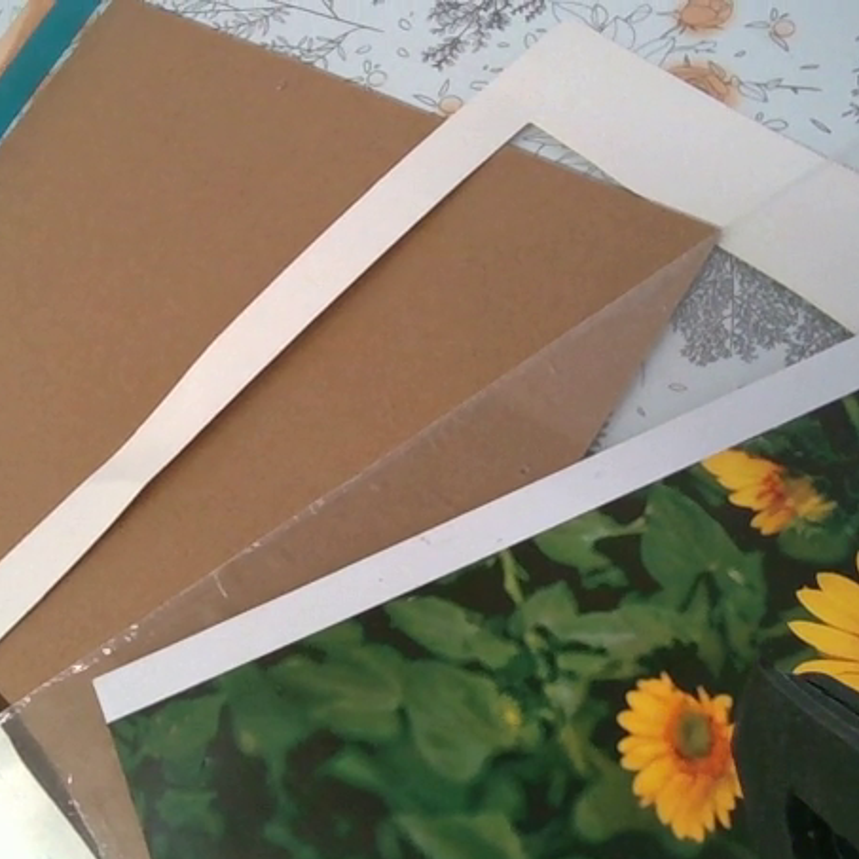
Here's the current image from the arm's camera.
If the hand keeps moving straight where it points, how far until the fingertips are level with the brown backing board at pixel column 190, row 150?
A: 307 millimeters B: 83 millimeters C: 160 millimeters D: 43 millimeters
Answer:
A
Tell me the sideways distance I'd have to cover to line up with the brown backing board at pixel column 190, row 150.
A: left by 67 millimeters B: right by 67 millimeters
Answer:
A
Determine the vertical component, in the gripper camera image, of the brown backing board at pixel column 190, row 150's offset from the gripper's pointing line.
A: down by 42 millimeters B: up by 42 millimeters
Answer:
B
